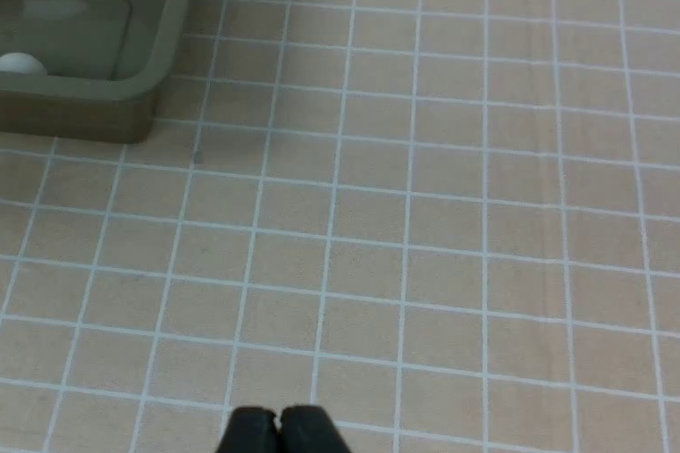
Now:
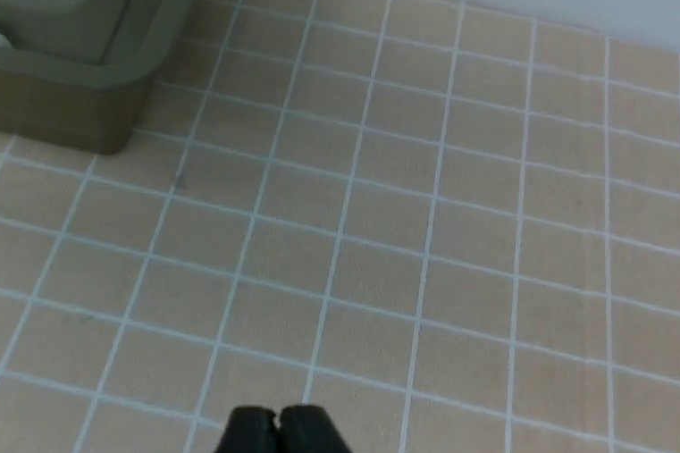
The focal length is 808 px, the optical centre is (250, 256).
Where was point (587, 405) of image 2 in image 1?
[549, 296]
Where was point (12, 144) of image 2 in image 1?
[54, 145]
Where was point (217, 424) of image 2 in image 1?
[253, 347]
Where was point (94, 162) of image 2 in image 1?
[124, 151]
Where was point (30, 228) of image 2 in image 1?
[83, 211]
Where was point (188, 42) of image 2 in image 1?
[189, 37]
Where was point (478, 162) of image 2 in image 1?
[446, 107]
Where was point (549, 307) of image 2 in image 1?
[514, 222]
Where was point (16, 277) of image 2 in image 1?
[78, 252]
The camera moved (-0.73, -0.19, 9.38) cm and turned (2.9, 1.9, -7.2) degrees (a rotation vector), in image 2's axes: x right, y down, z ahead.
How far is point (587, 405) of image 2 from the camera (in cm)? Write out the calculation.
Match in image 1: (549, 296)
Lens distortion: small
With the camera's turn undone = (549, 296) rotated by (-2.9, -1.9, 7.2) degrees = (511, 372)
Shift in x = 511 - 587 = -76 px
Pixels from centre = 511 - 250 = 261 px
Depth = (focal length * move right - pixels from centre * move ahead) / shift = (808 * (-0.73) - 261 * 9.38) / (-76) = (-589.84 - 2448.18) / (-76) = -3038.02 / (-76) = 40.0 cm
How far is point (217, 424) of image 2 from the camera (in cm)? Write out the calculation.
Match in image 1: (253, 347)
Lens distortion: small
With the camera's turn undone = (253, 347) rotated by (-2.9, -1.9, 7.2) degrees = (212, 387)
Shift in y = 387 - 424 = -37 px
Pixels from centre = 387 - 256 = 131 px
Depth = (focal length * move down - pixels from centre * move ahead) / shift = (808 * (-0.19) - 131 * 9.38) / (-37) = (-153.52 - 1228.78) / (-37) = -1382.3 / (-37) = 37.4 cm
